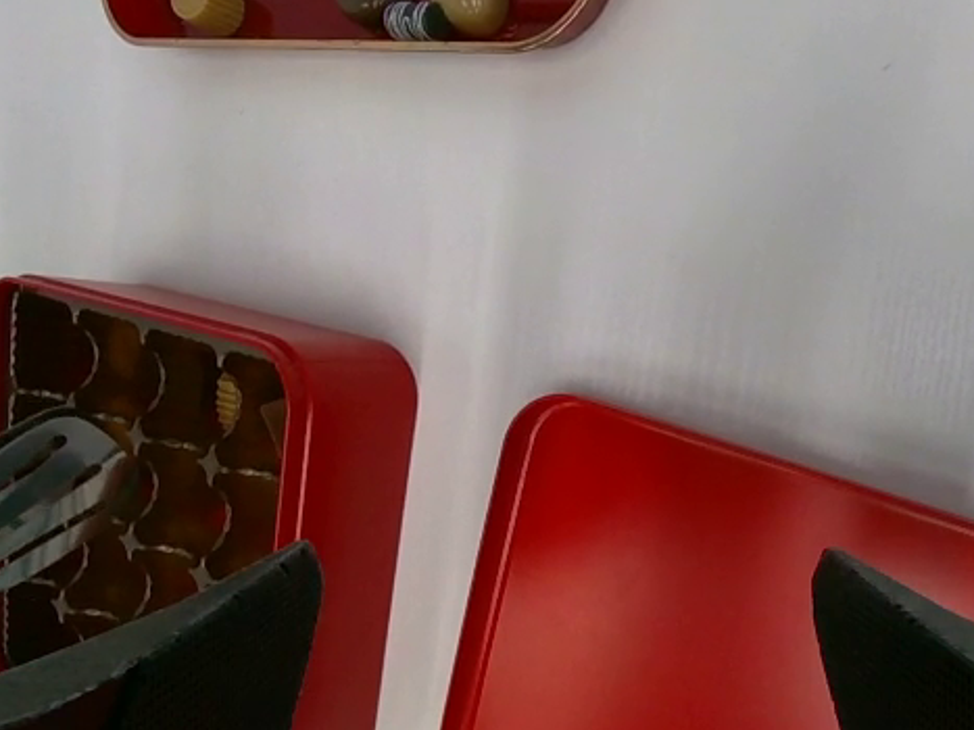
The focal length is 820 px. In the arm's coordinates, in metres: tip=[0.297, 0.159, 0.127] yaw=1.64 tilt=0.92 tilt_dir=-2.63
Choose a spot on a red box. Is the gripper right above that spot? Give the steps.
Red box: pixel (351, 395)
Where the gripper would land: (749, 503)
Gap right in the picture ≈ -0.127 m
Gap up in the picture ≈ 0.032 m
Picture right, in the arm's axes = (cos(yaw), sin(yaw)) = (cos(1.64), sin(1.64)) = (-0.069, 0.998)
Picture up, in the arm's axes = (-sin(yaw), cos(yaw)) = (-0.998, -0.069)
Move = gap right * picture right + gap up * picture up = -0.127 * (-0.069, 0.998) + 0.032 * (-0.998, -0.069) = (-0.023, -0.129) m
Goal = tip + move = (0.297, 0.159) + (-0.023, -0.129) = (0.274, 0.030) m
Distance to move = sqrt((-0.023)^2 + (-0.129)^2) = 0.131 m
Lined up (within 0.02 m)? 0.131 >= 0.02, so no
